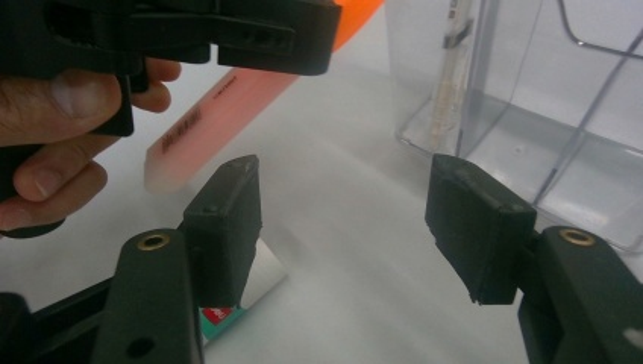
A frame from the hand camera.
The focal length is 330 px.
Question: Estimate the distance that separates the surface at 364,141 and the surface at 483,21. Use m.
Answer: Roughly 0.10 m.

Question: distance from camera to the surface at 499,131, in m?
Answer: Around 0.14 m.

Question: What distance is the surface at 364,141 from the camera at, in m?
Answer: Close to 0.20 m.

